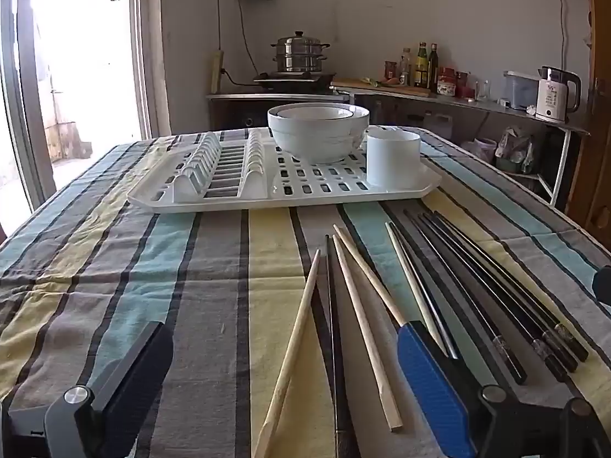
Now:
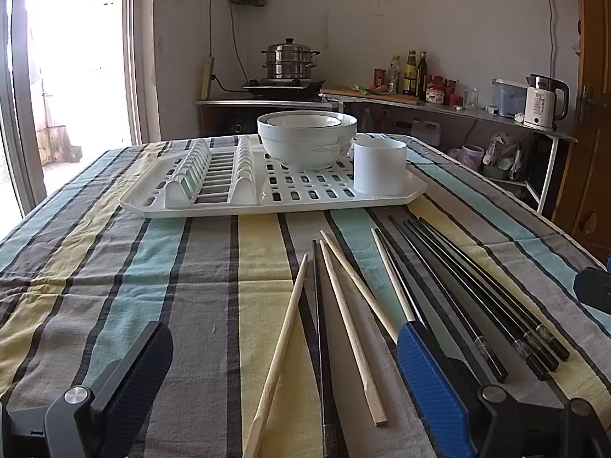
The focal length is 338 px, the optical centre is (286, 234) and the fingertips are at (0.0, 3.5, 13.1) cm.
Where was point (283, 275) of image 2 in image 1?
[295, 271]
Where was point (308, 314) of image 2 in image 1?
[321, 313]
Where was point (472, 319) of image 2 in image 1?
[490, 317]
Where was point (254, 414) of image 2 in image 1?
[263, 420]
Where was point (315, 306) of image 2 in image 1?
[328, 304]
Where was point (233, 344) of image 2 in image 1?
[242, 344]
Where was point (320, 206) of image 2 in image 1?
[333, 199]
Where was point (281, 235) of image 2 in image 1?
[293, 230]
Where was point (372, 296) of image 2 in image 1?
[387, 293]
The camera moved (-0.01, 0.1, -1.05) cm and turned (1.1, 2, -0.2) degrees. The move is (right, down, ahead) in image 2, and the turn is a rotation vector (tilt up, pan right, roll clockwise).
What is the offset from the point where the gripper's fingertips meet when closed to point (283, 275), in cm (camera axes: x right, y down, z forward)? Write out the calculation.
In image 1: (295, 271)
Lens distortion: small
Without the rotation = (295, 271) rotated by (-1.1, -2, 0.2) degrees = (283, 278)
Disparity in y = 278 - 275 = 3 px, too small to triangulate
Depth by eye: about 28.3 cm
Right of the camera = (x - centre x) * depth / focal length = (283 - 286) * 28.3 / 338 = -0.3 cm
Down from the camera = (y - centre y) * depth / focal length = (275 - 234) * 28.3 / 338 = 3.4 cm
From the fingertips = (right, down, depth) - fingertips = (-0.3, 3.4, 28.3) - (0.0, 3.5, 13.1) = (-0.3, -0.1, 15.2) cm
Between the fingers? no
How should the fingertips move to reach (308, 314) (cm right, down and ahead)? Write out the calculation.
In image 1: (321, 313)
Lens distortion: small
Without the rotation = (321, 313) rotated by (-1.1, -2, 0.2) degrees = (309, 320)
Disparity in y = 320 - 314 = 6 px, too small to triangulate
Depth by eye: about 23.9 cm
Right of the camera = (x - centre x) * depth / focal length = (308 - 286) * 23.9 / 338 = 1.6 cm
Down from the camera = (y - centre y) * depth / focal length = (314 - 234) * 23.9 / 338 = 5.7 cm
From the fingertips = (right, down, depth) - fingertips = (1.6, 5.7, 23.9) - (0.0, 3.5, 13.1) = (1.6, 2.2, 10.8) cm
Between the fingers? no
